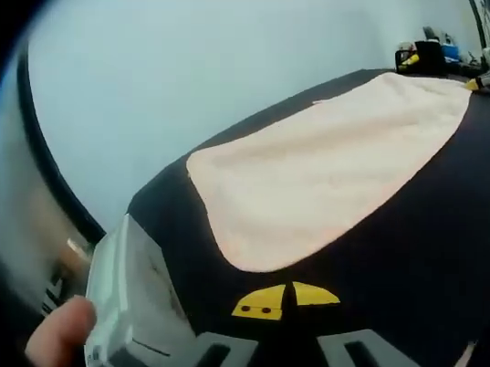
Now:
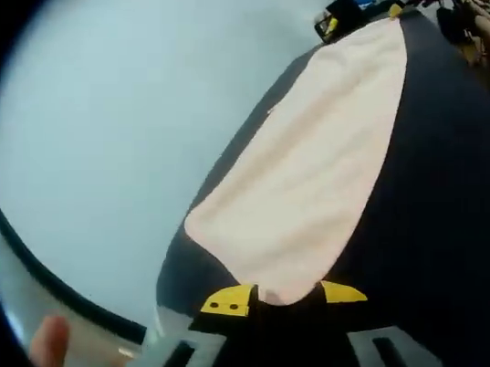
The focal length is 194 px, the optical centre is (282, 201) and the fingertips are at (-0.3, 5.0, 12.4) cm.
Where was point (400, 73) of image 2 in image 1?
[444, 137]
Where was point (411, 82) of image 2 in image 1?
[449, 150]
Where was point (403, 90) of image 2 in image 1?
[436, 154]
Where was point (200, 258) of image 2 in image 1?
[189, 193]
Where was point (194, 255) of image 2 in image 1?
[185, 188]
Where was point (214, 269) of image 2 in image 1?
[198, 215]
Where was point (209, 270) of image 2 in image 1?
[192, 213]
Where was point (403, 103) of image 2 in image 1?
[430, 164]
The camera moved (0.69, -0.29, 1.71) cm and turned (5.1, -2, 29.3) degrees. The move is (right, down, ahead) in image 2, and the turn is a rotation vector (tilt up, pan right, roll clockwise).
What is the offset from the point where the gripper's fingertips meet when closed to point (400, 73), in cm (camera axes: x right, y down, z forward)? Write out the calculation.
Same point in image 1: (444, 137)
Lens distortion: too large to triangulate
Estimated depth ≈ 15.5 cm
Right of the camera ≈ 13.6 cm
Down from the camera ≈ -14.7 cm
Offset = (right, down, depth) − fingertips = (13.6, -14.7, 15.5) − (-0.3, 5.0, 12.4) = (13.9, -19.7, 3.1) cm
If I closed now, would that point be between the fingertips? no
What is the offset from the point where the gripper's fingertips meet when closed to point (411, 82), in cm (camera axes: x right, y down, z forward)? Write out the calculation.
Same point in image 1: (449, 150)
Lens distortion: too large to triangulate
Estimated depth ≈ 13.4 cm
Right of the camera ≈ 13.1 cm
Down from the camera ≈ -11.9 cm
Offset = (right, down, depth) − fingertips = (13.1, -11.9, 13.4) − (-0.3, 5.0, 12.4) = (13.4, -16.9, 1.0) cm
If I closed now, would that point be between the fingertips? no
